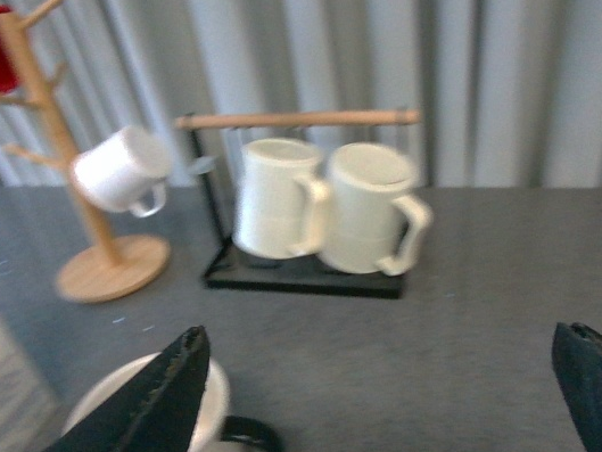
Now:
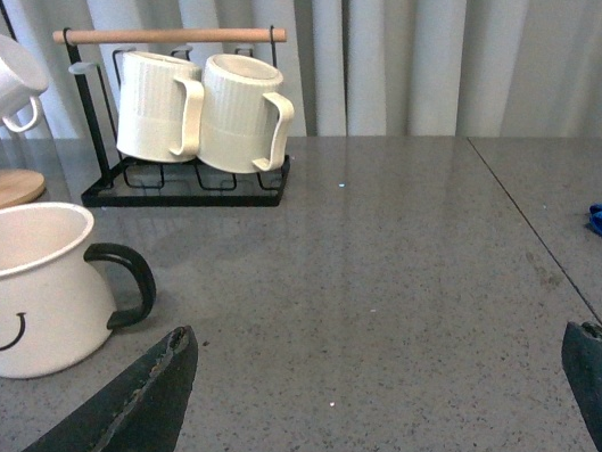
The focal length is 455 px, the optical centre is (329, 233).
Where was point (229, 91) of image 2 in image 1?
[355, 198]
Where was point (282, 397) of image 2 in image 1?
out of view
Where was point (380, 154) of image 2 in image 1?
[510, 218]
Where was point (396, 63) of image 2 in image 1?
[530, 108]
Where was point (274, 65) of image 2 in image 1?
[399, 149]
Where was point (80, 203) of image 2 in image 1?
[199, 279]
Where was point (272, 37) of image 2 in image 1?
[398, 119]
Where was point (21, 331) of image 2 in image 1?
out of view
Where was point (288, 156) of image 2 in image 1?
hidden
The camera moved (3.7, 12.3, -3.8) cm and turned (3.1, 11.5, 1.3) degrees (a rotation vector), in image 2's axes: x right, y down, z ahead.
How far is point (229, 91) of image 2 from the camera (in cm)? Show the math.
Same point in image 1: (355, 198)
Lens distortion: small
Without the rotation = (355, 198) rotated by (-3.1, -11.5, -1.3) degrees = (263, 223)
Parallax in y = 223 - 91 = 132 px
Pixels from centre = 223 - 233 = -10 px
Depth = (focal length * move down - pixels from centre * move ahead) / parallax = (455 * 12.3 - (-10) * (-3.8)) / 132 = (5596.5 - 38) / 132 = 5558.5 / 132 = 42.1 cm
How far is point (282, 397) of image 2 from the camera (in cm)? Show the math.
Same point in image 1: out of view, so can't triangulate
Estimated depth: about 28.1 cm
